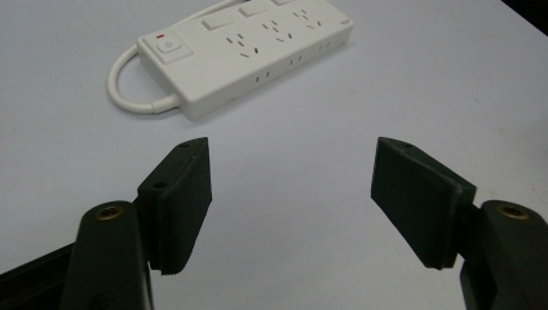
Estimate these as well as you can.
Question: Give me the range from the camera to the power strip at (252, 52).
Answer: 25.4 centimeters

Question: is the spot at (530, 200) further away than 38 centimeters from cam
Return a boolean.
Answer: False

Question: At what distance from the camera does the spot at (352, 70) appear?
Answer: 30.0 centimeters

